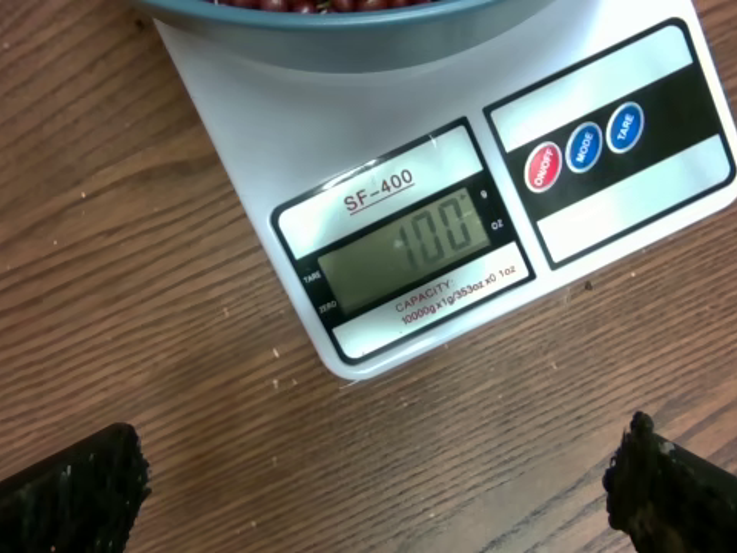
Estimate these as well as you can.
<question>what is distance of the spot at x=585, y=464 to the camera
Measure in inches. Number only.</question>
<answer>6.9</answer>
<question>Please report the distance between the lens and the spot at x=637, y=148. Measure in inches. Number only.</question>
<answer>6.1</answer>
<question>Judging from the image, how far is the spot at x=558, y=191 from the spot at x=585, y=464? Measure in inches. Number only.</question>
<answer>3.8</answer>
